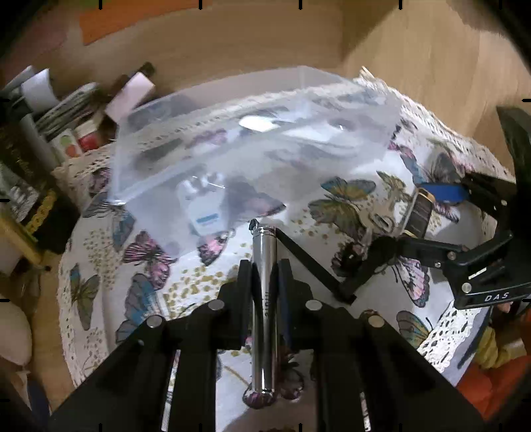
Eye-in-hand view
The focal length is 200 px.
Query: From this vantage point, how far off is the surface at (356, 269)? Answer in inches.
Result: 4.9 in
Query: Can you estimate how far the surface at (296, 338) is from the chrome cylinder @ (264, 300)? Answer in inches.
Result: 1.9 in
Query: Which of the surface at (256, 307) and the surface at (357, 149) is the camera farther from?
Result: the surface at (357, 149)
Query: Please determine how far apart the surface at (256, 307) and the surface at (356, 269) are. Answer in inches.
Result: 2.8 in
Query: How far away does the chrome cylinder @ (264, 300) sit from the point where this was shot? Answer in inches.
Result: 4.3 in
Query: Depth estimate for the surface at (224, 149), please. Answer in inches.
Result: 3.9 in
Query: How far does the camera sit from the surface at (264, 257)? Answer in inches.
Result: 4.9 in
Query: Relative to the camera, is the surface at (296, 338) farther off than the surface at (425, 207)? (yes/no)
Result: no
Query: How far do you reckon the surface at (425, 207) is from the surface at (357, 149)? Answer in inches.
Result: 3.4 in
